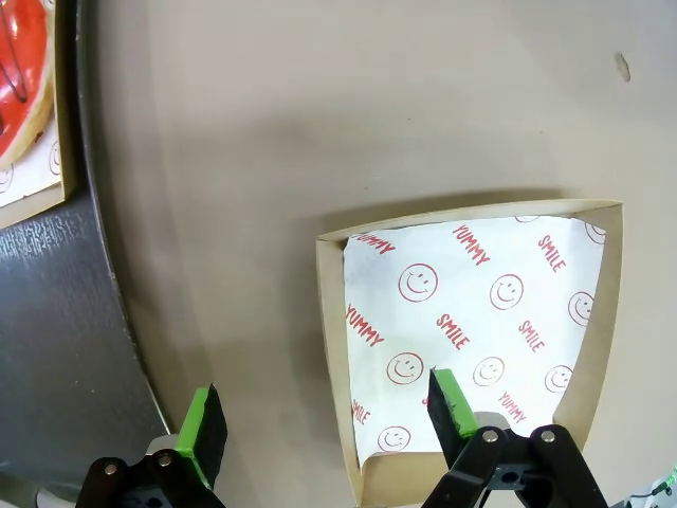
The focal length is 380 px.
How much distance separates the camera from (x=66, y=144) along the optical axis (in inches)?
4.90

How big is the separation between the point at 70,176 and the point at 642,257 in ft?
0.973

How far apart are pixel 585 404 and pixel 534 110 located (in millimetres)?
156

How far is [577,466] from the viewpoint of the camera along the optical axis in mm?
73

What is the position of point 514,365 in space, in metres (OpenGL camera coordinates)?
(0.095, -0.054, -0.179)

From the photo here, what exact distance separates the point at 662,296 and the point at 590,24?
0.564ft

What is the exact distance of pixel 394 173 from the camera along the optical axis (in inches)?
6.25

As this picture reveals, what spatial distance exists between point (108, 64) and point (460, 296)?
198mm

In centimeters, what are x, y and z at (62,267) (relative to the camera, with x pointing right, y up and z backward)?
(-13.3, -0.3, -15.8)

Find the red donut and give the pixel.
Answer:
[22, 52]

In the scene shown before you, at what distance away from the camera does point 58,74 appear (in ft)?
0.371

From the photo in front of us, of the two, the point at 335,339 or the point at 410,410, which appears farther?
the point at 410,410

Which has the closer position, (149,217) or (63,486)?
(149,217)

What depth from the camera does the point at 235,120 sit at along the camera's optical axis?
15.1 centimetres

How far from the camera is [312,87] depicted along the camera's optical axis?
14.9 centimetres

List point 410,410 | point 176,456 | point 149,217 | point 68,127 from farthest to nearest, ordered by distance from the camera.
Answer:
point 410,410 → point 149,217 → point 68,127 → point 176,456

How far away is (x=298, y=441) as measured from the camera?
0.630 ft

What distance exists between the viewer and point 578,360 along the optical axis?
0.169 metres
